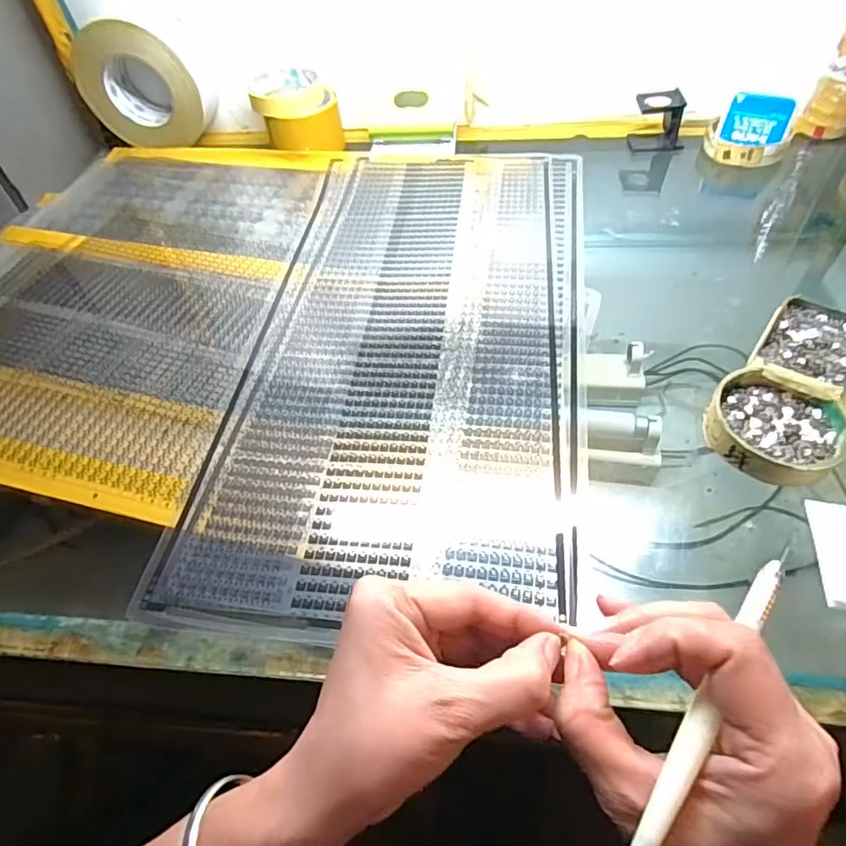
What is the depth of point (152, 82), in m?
0.608
